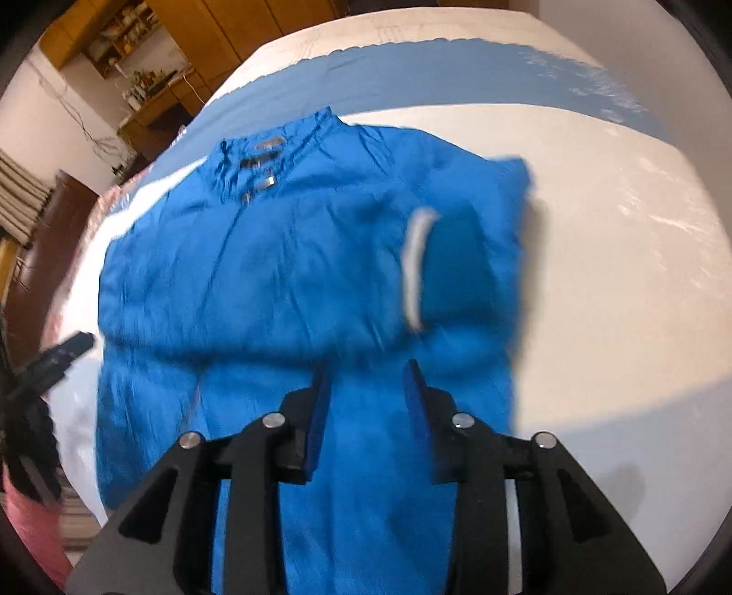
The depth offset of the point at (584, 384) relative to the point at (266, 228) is -63 mm.
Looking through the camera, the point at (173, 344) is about 186 mm away.
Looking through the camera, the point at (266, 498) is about 49 mm away.
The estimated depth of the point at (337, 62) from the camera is 353 mm.
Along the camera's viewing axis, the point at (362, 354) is 157 mm out.
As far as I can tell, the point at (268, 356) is 166 mm from the camera.
